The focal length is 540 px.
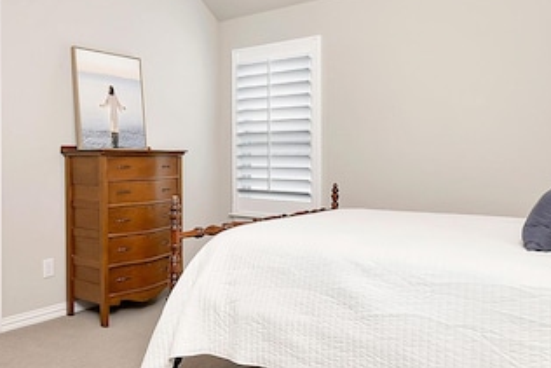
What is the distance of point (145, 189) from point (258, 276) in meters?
1.69

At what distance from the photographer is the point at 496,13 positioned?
3.26 metres

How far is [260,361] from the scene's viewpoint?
214cm

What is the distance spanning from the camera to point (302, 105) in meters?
4.19

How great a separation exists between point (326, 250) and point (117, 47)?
8.52 ft

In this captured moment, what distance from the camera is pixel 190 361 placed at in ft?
9.37

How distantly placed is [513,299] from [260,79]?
3.15m

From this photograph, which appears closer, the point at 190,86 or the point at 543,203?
the point at 543,203

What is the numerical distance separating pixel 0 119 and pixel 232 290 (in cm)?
198

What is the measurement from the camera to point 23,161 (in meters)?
3.34

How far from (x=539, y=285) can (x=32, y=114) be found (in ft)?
9.88

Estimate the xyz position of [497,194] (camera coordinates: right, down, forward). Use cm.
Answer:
(135, 6, 334)

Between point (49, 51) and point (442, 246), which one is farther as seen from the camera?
point (49, 51)

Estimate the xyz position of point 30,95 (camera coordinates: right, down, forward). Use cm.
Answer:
(-158, -57, 335)

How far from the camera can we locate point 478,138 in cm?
339

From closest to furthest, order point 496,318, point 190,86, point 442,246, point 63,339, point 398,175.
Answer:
point 496,318 < point 442,246 < point 63,339 < point 398,175 < point 190,86

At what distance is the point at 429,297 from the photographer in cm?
181

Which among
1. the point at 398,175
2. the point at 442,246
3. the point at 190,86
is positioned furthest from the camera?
the point at 190,86

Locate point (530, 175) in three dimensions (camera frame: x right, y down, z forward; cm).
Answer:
(149, -6, 322)

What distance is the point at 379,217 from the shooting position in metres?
2.98

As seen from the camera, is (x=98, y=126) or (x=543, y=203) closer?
(x=543, y=203)

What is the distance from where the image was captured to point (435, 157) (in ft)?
11.8

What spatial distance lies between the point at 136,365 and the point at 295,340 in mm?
1107
